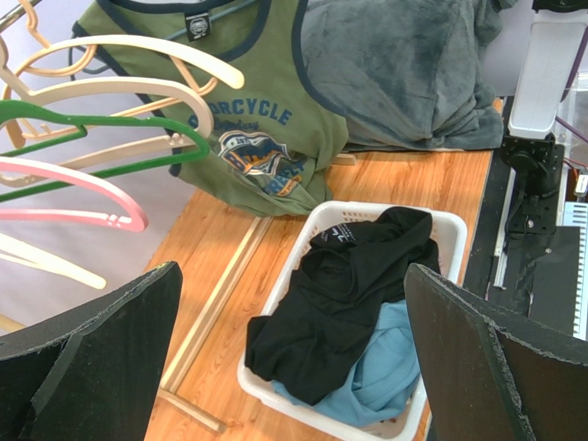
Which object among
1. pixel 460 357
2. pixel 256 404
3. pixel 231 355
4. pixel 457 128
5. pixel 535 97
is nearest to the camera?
pixel 460 357

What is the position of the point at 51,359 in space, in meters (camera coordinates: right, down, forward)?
(-0.043, 0.025, 0.070)

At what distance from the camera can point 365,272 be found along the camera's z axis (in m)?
0.543

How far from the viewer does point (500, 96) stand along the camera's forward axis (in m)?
0.866

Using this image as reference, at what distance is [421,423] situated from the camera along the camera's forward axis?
1.684 ft

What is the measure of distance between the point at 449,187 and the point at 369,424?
0.472 metres

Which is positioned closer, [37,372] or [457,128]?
[37,372]

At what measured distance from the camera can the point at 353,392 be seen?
486 mm

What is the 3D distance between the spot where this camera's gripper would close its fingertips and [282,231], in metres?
0.711

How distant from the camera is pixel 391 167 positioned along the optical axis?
0.850 meters

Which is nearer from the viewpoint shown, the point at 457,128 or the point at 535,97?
the point at 535,97

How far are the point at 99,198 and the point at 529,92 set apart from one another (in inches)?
31.75

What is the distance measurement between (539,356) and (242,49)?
65.6 centimetres

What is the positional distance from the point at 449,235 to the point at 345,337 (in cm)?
22.0

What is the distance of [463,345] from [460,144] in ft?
2.576

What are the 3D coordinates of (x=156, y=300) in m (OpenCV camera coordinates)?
(-0.042, 0.025, 0.122)

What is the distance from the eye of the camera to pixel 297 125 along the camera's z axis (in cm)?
73.0

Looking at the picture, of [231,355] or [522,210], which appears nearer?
[522,210]

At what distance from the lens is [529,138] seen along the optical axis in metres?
0.577

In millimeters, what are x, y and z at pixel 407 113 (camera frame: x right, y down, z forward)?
(220, -209, 775)

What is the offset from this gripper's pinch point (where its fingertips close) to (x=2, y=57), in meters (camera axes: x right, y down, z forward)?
(-0.298, -0.187, 0.256)

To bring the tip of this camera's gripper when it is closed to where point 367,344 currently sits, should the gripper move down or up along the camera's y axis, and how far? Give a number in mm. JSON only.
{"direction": "down", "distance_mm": 140}

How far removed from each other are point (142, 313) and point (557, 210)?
27.90 inches

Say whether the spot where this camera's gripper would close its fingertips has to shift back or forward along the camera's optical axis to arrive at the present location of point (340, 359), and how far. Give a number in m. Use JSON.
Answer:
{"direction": "forward", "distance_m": 0.354}

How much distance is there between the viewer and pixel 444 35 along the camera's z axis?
0.729 metres

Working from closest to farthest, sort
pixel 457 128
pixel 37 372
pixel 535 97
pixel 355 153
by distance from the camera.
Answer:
1. pixel 37 372
2. pixel 535 97
3. pixel 457 128
4. pixel 355 153

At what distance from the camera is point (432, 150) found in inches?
32.74
